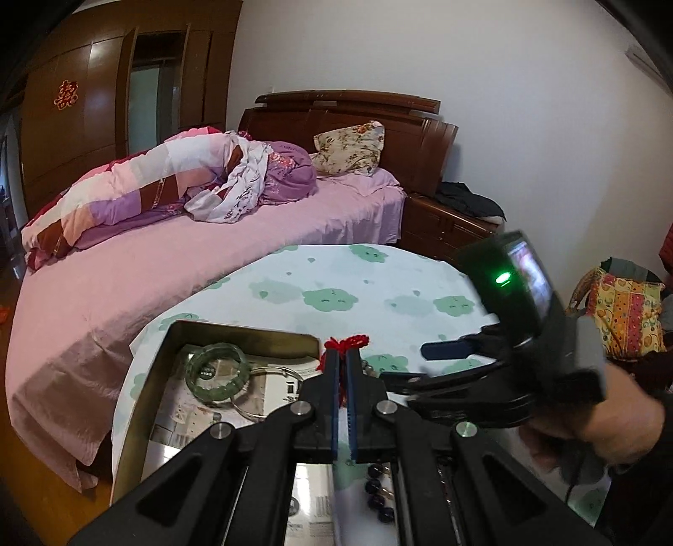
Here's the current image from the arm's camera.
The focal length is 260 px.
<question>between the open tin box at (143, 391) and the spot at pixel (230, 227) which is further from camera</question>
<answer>I think the spot at pixel (230, 227).</answer>
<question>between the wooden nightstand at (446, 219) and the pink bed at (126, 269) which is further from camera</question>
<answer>I think the wooden nightstand.</answer>
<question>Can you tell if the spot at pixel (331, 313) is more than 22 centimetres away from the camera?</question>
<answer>Yes</answer>
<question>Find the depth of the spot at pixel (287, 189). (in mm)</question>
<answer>Maybe 1007 millimetres.</answer>
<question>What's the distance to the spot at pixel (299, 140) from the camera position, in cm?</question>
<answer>Approximately 170.3 centimetres.</answer>
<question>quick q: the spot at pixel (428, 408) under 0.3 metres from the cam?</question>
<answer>Yes</answer>
